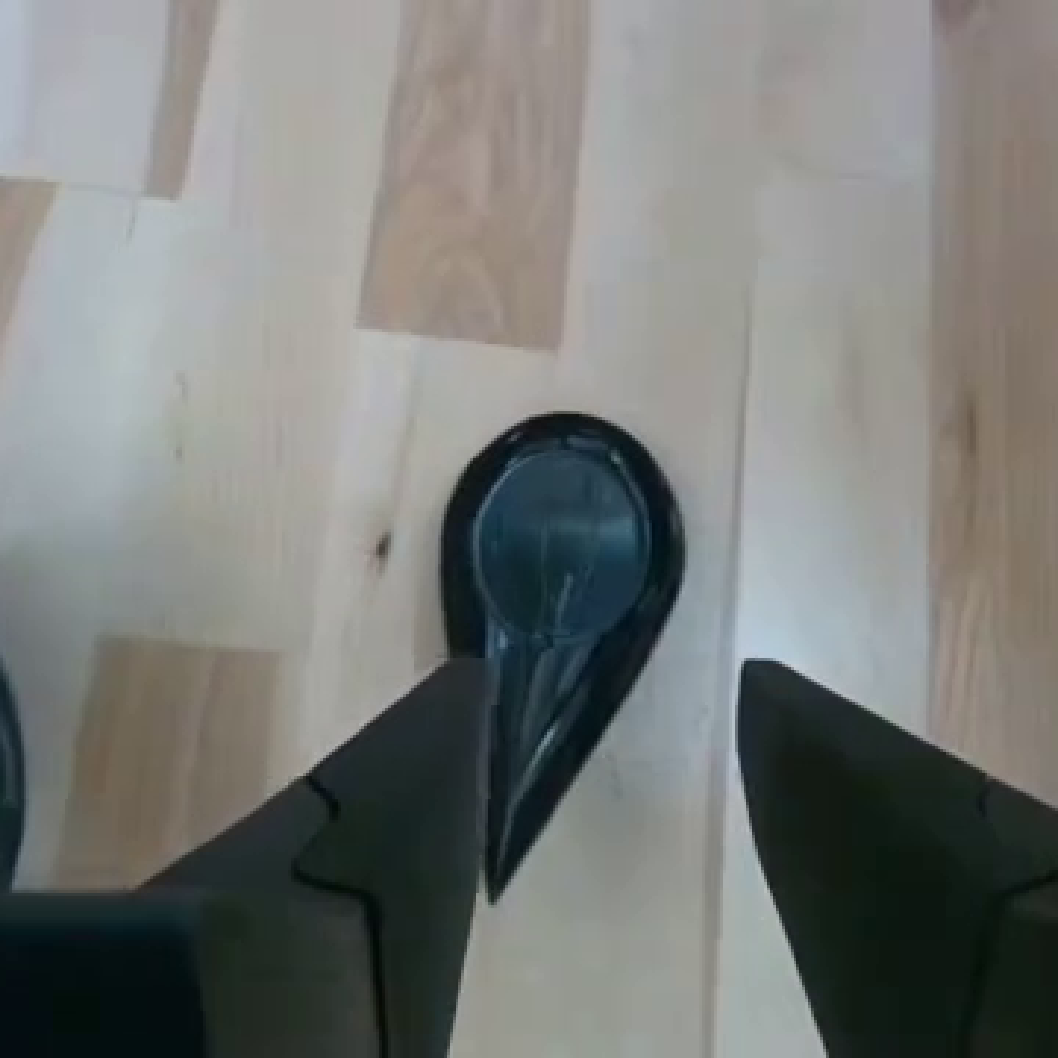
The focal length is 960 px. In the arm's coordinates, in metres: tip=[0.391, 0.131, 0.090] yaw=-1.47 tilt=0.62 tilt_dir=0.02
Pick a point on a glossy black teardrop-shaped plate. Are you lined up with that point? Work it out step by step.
Glossy black teardrop-shaped plate: pixel (565, 542)
Spot straight below the gripper: (562, 731)
Offset right in the picture ~ 0.002 m
Offset up in the picture ~ 0.039 m
Picture right, in the arm's axes = (cos(yaw), sin(yaw)) = (cos(-1.47), sin(-1.47)) = (0.101, -0.995)
Picture up, in the arm's axes = (-sin(yaw), cos(yaw)) = (0.995, 0.101)
Move = offset right * picture right + offset up * picture up = 0.002 * (0.101, -0.995) + 0.039 * (0.995, 0.101) = (0.039, 0.002) m
Goal = tip + move = (0.391, 0.131) + (0.039, 0.002) = (0.430, 0.133) m
Length of the move = sqrt(0.039**2 + 0.002**2) = 0.039 m
Lined up (within 0.02 m)? 0.039 >= 0.02, so no
